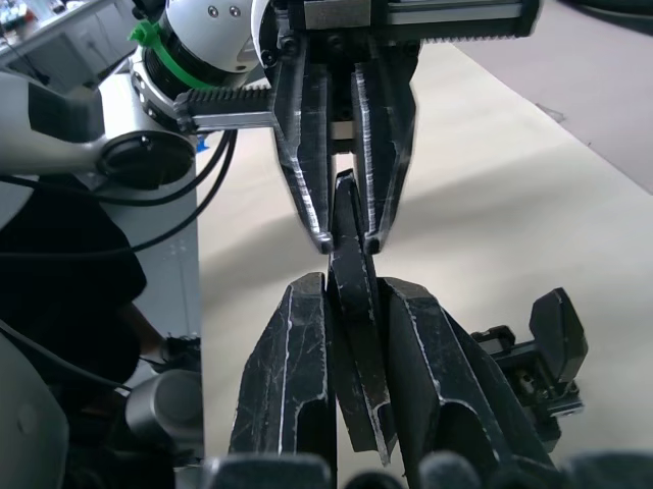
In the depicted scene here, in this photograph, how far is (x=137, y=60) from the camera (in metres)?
0.241

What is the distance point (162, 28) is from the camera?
0.706 ft

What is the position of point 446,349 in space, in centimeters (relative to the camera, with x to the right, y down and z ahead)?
(2.0, 1.8, 6.6)

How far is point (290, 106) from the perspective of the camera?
0.105 metres

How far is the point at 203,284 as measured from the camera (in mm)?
387

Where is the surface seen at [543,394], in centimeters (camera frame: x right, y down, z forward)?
(10.6, 7.4, 19.4)

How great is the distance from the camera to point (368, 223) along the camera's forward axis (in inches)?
3.52

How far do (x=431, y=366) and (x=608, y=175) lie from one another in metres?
0.354

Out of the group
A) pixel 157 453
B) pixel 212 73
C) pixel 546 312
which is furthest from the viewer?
pixel 157 453

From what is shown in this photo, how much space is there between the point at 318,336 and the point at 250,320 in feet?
0.950

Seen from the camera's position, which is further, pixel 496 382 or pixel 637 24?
pixel 637 24

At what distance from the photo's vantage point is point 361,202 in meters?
0.091

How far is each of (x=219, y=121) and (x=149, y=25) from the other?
0.100m

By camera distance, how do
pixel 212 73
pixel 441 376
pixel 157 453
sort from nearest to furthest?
pixel 441 376 < pixel 212 73 < pixel 157 453

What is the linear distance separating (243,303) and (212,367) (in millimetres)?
59

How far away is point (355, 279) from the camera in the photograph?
0.284ft

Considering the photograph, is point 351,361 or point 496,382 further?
point 351,361

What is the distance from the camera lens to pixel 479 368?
6.4cm

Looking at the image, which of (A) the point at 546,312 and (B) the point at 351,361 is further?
(A) the point at 546,312

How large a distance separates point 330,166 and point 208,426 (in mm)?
279

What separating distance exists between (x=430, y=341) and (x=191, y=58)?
8.46 inches

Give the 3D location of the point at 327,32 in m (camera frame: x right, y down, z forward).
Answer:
(0.001, -0.059, 0.112)

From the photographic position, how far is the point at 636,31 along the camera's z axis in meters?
0.457
